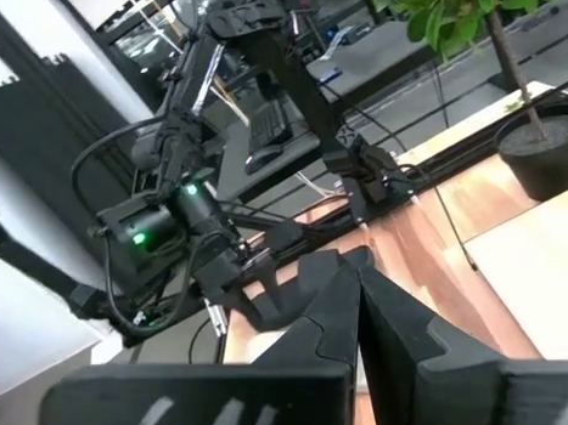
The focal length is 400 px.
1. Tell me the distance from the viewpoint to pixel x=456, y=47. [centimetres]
45.1
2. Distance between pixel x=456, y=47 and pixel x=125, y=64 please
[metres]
3.748
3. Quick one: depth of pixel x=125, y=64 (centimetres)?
365.2
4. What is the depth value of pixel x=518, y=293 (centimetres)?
40.1
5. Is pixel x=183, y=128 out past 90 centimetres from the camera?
No
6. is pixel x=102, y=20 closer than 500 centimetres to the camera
Yes
